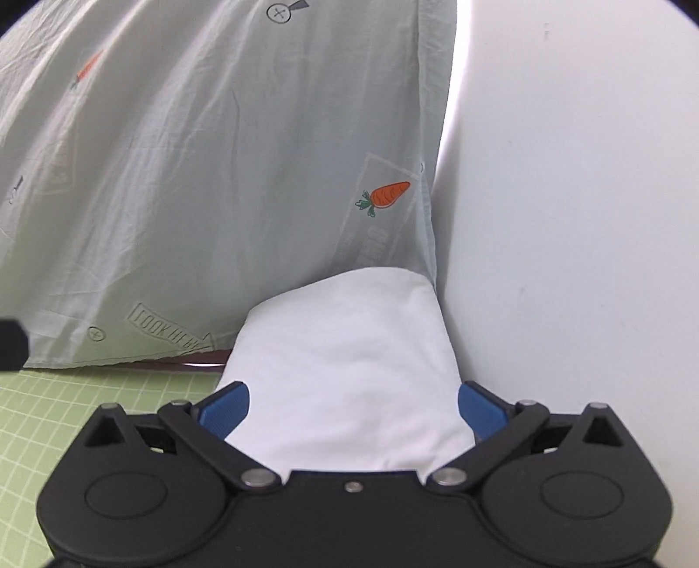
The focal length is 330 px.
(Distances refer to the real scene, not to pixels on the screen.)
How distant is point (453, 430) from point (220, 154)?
0.389m

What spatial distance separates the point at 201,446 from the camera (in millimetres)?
66

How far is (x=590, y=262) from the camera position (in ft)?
0.640

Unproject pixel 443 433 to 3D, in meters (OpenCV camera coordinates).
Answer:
(0.081, 0.121, 0.277)

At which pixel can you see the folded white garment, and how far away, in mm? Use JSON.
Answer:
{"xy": [345, 363], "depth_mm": 349}

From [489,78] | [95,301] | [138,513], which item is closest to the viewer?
[138,513]

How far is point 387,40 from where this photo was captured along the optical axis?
11.73 inches

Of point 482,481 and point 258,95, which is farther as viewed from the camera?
point 258,95

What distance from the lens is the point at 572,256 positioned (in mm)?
214

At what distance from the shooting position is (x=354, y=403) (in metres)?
0.304

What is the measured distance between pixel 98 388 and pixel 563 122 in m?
0.717

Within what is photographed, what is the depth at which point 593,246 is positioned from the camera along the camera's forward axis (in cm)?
19.1

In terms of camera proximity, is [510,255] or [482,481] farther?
[510,255]

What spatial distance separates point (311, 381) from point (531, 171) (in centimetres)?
30.2

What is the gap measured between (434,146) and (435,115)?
4.1cm

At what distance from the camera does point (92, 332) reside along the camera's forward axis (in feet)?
1.277

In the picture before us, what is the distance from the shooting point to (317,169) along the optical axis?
1.191 ft

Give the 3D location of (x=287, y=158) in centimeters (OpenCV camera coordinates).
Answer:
(-8.0, -16.9, 34.8)
